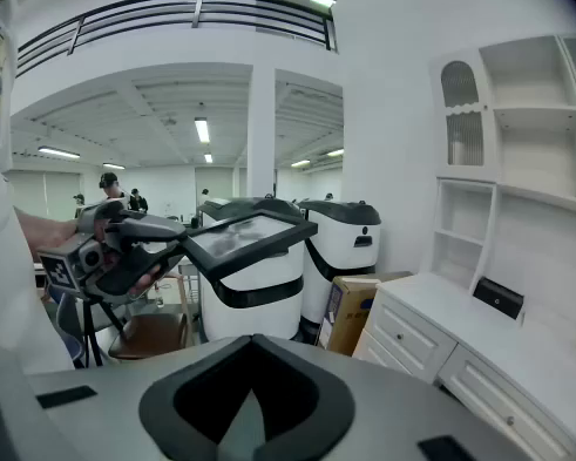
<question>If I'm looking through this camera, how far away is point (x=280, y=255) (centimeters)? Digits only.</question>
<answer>82.8</answer>
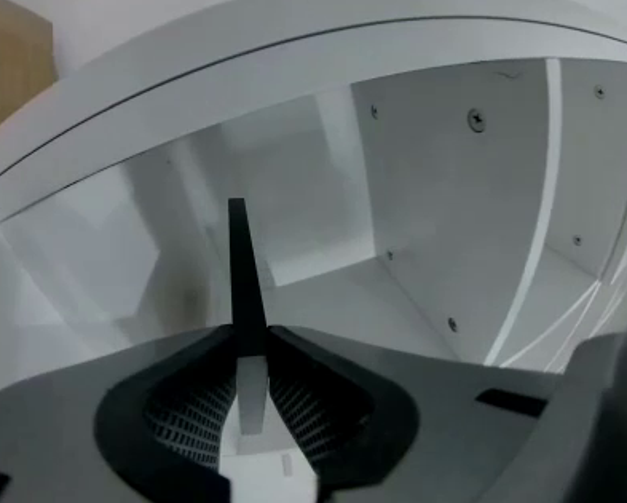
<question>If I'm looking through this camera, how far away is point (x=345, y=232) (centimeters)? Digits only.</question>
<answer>36.4</answer>
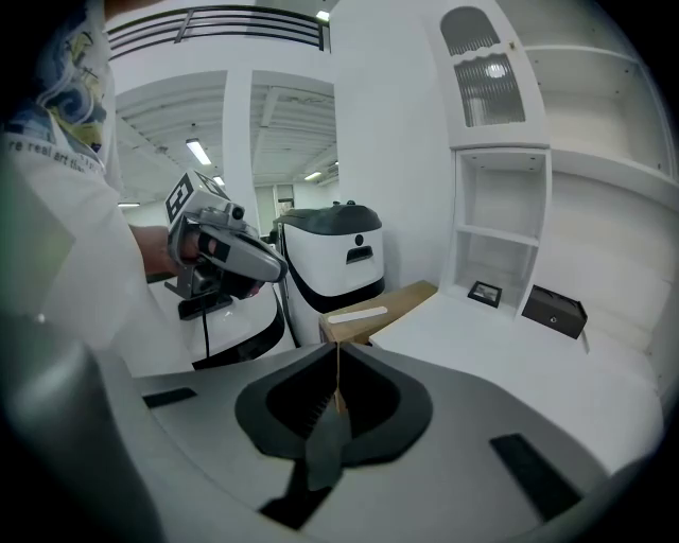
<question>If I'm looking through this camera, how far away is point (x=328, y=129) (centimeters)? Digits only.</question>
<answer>256.7</answer>
